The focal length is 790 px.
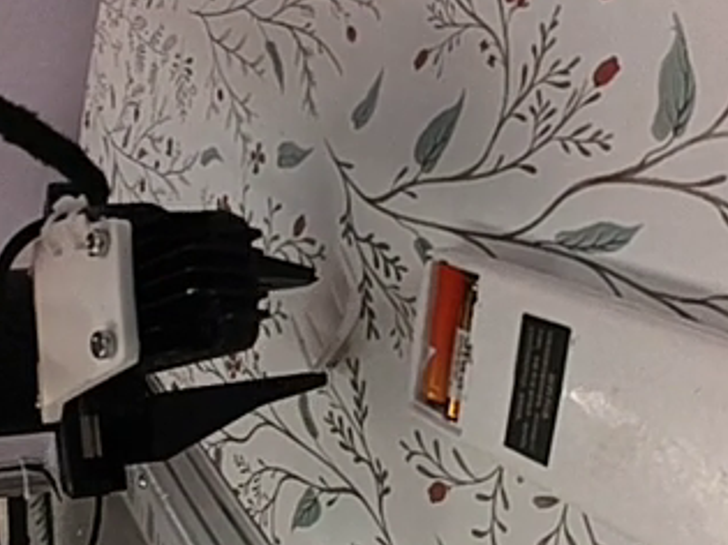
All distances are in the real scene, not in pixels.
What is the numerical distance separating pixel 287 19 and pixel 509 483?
0.756 feet

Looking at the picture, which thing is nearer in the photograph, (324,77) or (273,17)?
(324,77)

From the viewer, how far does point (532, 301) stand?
200 mm

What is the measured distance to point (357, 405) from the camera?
30.1 centimetres

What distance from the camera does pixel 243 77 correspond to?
0.387m

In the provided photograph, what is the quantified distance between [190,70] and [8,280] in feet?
0.805

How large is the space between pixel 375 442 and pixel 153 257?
5.43 inches

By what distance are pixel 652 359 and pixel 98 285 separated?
134mm

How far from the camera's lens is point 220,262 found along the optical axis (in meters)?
0.188

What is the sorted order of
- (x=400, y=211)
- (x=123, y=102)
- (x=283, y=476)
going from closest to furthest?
(x=400, y=211) < (x=283, y=476) < (x=123, y=102)

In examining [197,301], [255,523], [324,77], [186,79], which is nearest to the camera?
[197,301]

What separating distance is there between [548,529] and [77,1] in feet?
2.104

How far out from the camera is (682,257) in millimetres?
181

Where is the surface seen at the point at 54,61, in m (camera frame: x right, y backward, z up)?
(-0.290, -0.685, 0.199)

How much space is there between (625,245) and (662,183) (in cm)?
1.9

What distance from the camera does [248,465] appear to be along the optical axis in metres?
0.387

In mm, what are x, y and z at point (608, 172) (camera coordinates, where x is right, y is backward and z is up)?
(64, -199, 27)

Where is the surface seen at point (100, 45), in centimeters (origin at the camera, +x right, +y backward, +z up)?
(-22.7, -63.7, 19.6)

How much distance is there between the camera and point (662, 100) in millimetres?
185

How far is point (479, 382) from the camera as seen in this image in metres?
0.216

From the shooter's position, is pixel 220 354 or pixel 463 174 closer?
pixel 220 354

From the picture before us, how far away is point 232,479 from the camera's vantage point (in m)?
0.404

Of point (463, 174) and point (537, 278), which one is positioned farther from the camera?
point (463, 174)
